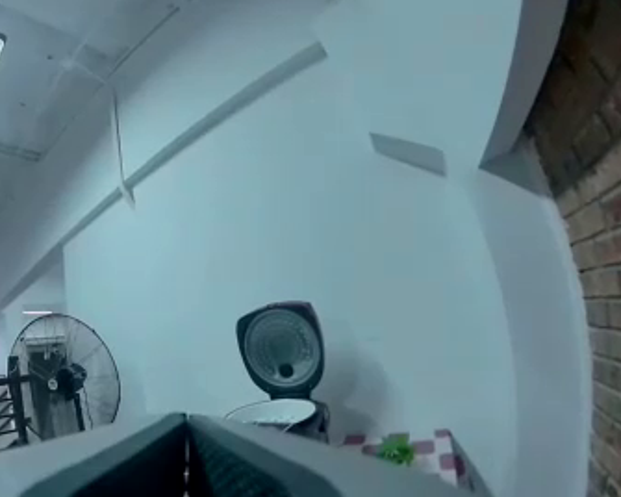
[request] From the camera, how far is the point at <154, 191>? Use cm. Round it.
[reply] The depth is 132 centimeters.
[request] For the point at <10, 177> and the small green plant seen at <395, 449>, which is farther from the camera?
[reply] I'd go with the point at <10, 177>.
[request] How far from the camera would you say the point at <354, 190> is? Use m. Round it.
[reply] 0.99 meters, roughly.
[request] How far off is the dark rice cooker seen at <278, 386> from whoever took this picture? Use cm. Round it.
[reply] It's about 78 centimeters away.
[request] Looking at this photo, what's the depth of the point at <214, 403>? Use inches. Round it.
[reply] 41 inches or so.
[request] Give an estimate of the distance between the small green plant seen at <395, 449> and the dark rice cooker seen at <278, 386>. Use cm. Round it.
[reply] About 36 centimeters apart.
